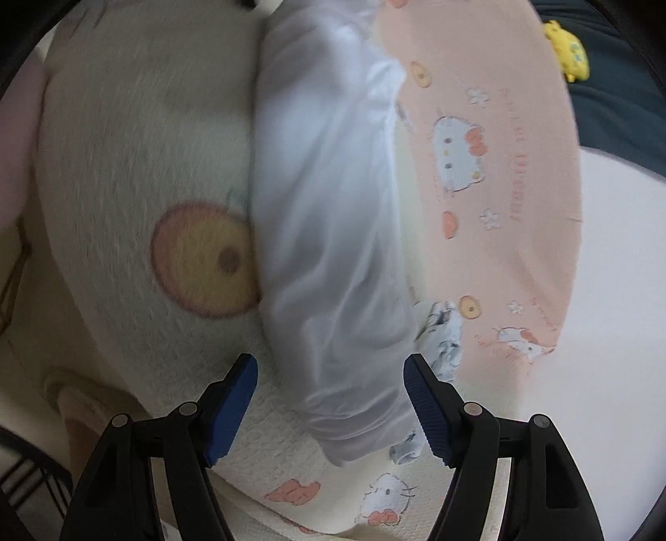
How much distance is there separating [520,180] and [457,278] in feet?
1.022

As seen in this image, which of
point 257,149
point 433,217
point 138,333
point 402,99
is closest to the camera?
point 138,333

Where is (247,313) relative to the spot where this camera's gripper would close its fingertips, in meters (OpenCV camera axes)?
(-0.049, -0.022, 0.008)

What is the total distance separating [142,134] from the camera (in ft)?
0.233

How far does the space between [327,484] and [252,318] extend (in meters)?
0.210

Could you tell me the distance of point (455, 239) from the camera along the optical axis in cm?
57.9

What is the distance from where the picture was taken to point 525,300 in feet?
1.863

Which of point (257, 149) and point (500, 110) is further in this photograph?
point (500, 110)

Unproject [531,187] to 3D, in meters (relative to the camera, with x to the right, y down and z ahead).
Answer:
(0.497, -0.250, 0.463)

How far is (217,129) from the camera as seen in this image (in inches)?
3.95

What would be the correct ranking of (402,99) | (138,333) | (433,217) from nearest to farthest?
1. (138,333)
2. (402,99)
3. (433,217)

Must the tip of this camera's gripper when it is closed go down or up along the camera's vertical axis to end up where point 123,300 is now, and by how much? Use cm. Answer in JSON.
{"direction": "up", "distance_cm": 3.1}

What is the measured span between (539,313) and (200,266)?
79.5cm

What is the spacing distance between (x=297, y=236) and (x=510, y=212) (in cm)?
61.8

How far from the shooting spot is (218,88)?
3.68 inches

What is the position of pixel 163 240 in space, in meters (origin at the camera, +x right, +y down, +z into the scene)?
(-0.073, -0.020, 0.093)

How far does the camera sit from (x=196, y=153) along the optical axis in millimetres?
96

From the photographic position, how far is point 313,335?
0.447ft

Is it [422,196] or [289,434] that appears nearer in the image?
[289,434]

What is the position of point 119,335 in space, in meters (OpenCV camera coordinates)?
(-0.089, 0.020, 0.078)

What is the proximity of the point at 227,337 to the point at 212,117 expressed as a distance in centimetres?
11.5

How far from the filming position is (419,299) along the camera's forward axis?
0.400 m

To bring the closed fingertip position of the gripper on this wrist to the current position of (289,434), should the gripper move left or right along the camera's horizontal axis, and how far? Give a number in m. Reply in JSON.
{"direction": "left", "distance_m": 0.033}

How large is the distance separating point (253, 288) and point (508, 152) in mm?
625

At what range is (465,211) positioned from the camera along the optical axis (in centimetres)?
53.9

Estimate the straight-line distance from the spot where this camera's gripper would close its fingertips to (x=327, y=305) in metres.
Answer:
0.030

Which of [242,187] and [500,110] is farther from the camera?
[500,110]
